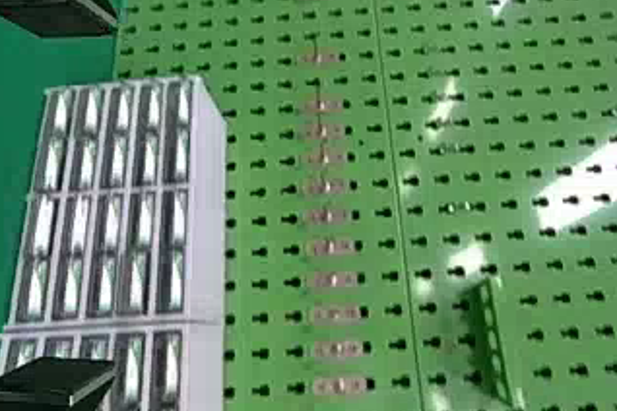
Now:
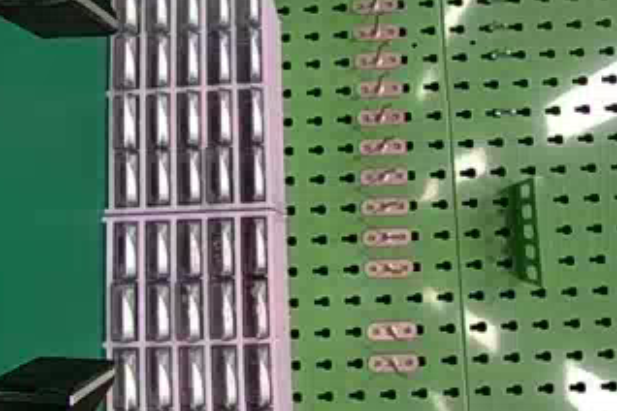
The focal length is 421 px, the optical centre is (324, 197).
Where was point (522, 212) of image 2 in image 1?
[485, 317]
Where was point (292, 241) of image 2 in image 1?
[229, 356]
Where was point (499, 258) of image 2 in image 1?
[465, 371]
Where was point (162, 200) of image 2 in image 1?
[68, 313]
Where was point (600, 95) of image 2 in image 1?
[556, 187]
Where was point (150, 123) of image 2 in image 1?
[66, 227]
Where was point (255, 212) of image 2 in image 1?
[169, 325]
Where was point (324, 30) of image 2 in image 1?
[270, 130]
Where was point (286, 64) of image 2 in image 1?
[230, 166]
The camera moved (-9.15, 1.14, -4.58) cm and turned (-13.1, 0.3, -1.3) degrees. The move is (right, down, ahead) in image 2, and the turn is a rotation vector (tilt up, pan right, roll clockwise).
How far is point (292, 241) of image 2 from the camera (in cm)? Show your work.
In image 1: (229, 356)
Lens distortion: small
Corrected for the turn = (229, 356) rotated by (13.1, -0.3, 1.3) degrees = (230, 251)
Disparity in x = 230 - 292 = -62 px
Pixels from centre = 230 - 324 = -94 px
Depth = (focal length * move right - pixels from centre * move ahead) / disparity = (421 * (-9.15) - (-94) * (-4.58)) / (-62) = (-3852.15 - 430.52) / (-62) = -4282.67 / (-62) = 69.1 cm
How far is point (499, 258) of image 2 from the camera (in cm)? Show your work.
In image 1: (465, 371)
Lens distortion: small
Corrected for the turn = (465, 371) rotated by (13.1, -0.3, 1.3) degrees = (451, 269)
Disparity in x = 451 - 499 = -48 px
Pixels from centre = 451 - 324 = 127 px
Depth = (focal length * move right - pixels from centre * move ahead) / disparity = (421 * (-9.15) - 127 * (-4.58)) / (-48) = (-3852.15 - (-581.66)) / (-48) = -3270.49 / (-48) = 68.1 cm
